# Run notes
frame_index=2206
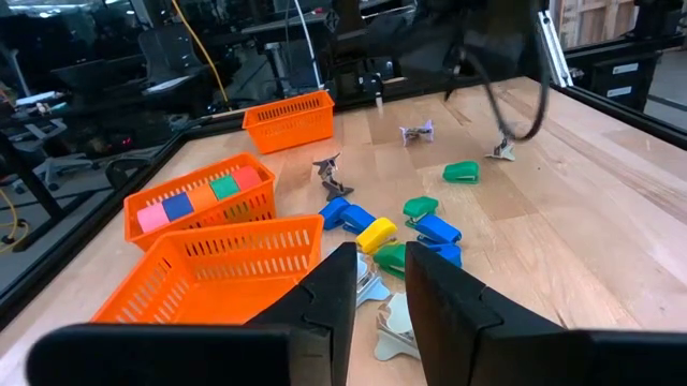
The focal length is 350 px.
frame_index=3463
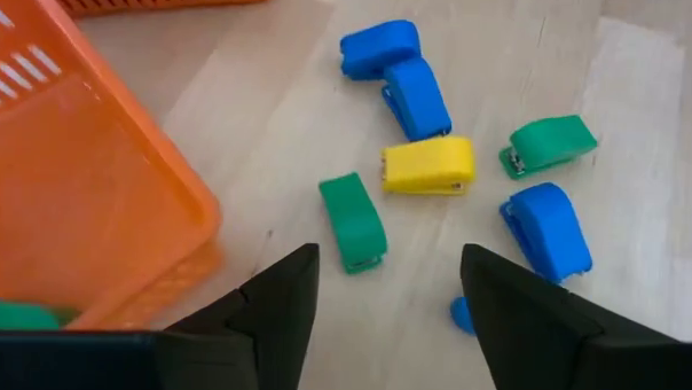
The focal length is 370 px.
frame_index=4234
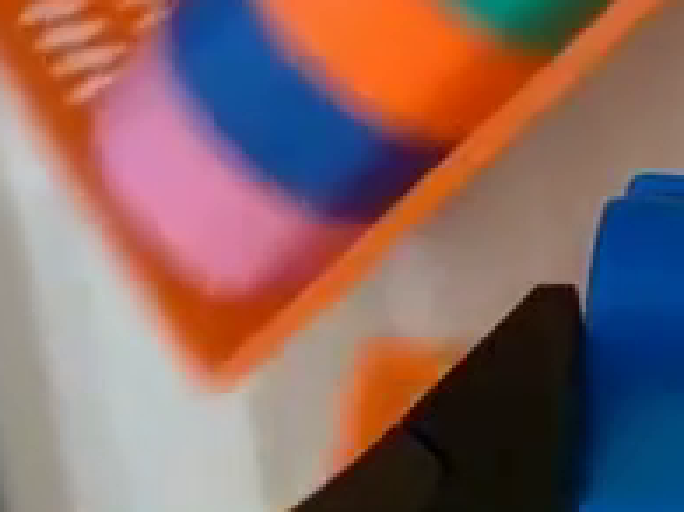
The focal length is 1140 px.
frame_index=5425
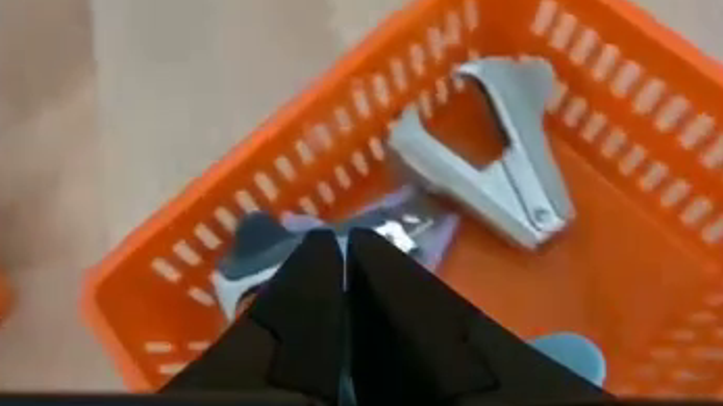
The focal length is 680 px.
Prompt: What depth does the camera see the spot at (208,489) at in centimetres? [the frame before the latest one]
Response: 31.6 cm

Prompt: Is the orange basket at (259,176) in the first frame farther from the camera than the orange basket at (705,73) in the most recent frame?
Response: yes

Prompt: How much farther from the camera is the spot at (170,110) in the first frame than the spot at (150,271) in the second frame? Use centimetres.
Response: 223.3 cm

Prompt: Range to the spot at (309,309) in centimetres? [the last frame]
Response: 7.7 cm

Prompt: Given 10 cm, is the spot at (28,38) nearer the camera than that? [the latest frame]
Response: no

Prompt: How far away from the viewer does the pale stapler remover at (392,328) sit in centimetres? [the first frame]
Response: 21.0 cm

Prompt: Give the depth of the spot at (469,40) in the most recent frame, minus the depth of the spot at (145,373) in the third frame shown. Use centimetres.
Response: -11.2 cm

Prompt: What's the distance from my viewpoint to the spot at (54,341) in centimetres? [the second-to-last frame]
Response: 33.8 cm

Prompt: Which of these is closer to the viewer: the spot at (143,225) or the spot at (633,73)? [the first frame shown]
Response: the spot at (143,225)

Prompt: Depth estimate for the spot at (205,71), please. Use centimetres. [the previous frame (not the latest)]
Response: 20.6 cm

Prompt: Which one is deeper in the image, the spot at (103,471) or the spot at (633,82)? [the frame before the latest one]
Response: the spot at (103,471)

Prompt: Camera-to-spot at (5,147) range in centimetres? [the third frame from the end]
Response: 17.4 cm

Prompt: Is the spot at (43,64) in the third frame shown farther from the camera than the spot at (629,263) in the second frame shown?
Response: yes

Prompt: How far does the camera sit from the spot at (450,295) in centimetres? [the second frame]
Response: 15.4 cm

